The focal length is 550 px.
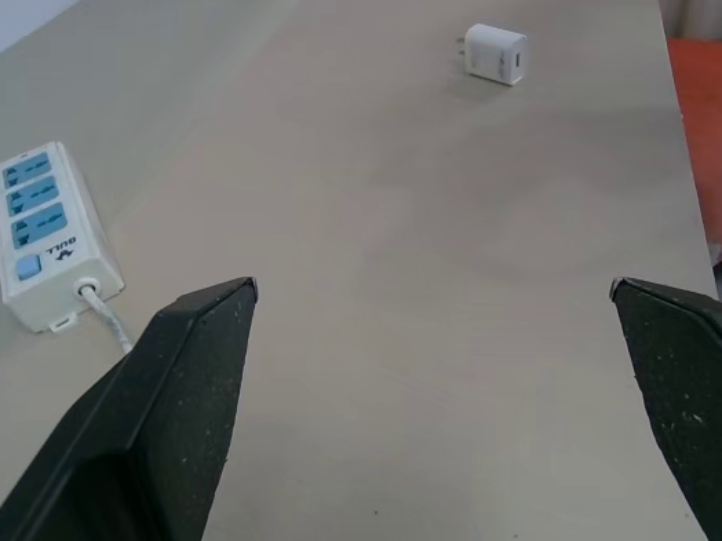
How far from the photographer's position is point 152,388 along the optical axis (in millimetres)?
64

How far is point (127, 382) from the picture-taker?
0.065m

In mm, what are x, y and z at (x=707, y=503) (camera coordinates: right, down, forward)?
(49, 33, 74)

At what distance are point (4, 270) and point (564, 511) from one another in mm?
315

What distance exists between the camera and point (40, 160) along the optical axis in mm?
393

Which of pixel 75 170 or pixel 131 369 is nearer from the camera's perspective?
pixel 131 369

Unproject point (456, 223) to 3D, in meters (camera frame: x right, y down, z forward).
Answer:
(0.057, -0.028, 0.320)

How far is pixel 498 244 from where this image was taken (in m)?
0.303

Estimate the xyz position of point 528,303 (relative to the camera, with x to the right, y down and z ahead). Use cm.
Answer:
(8.5, 1.7, 27.2)

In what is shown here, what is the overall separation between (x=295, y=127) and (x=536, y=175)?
19.2 centimetres

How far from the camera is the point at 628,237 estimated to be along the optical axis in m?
0.292

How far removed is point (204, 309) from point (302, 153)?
33.2 centimetres

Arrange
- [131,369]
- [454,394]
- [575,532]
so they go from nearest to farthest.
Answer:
[131,369], [575,532], [454,394]

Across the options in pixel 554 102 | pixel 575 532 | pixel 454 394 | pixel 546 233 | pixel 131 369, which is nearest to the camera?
pixel 131 369

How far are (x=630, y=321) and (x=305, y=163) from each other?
1.045 ft

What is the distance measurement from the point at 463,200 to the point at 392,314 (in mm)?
95

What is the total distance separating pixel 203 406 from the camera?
76 millimetres

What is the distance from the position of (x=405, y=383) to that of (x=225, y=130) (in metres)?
0.286

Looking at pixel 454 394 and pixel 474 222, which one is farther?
pixel 474 222

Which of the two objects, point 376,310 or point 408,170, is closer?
point 376,310

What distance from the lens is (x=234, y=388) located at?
92mm

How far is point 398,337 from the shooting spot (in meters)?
0.272

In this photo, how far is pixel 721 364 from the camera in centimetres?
6.9
